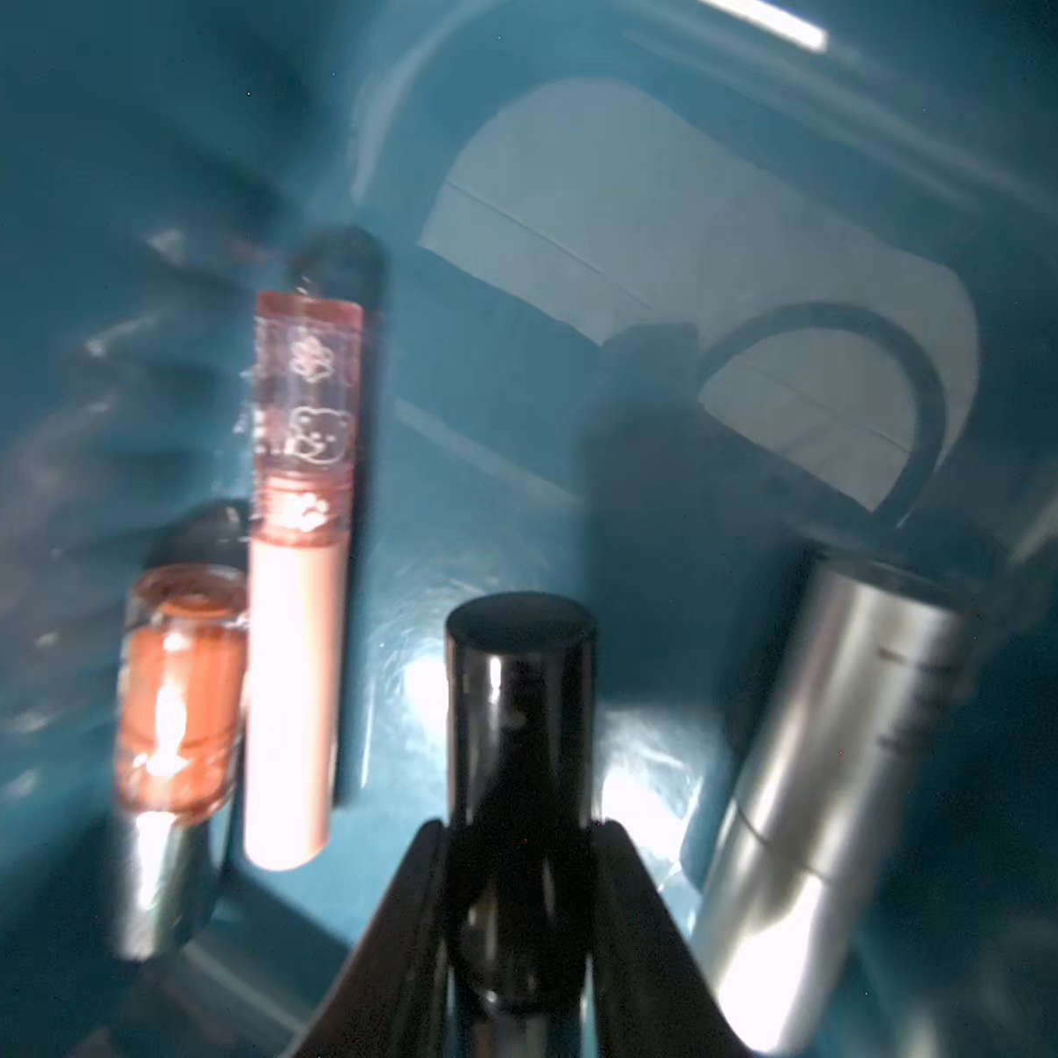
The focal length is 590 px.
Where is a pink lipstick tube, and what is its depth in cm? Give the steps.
Position in the image: (305, 398)
Opposite edges: (285, 868), (310, 297)
Size in the image = √((310 - 285)² + (868 - 297)²) = 572 px
Physical size ≈ 9.9 cm
Depth = focal length × physical size / size in the image = 590 × 9.9 / 572 = 10.2 cm
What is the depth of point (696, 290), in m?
0.094
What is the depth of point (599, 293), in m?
0.097
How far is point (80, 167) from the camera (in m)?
0.073
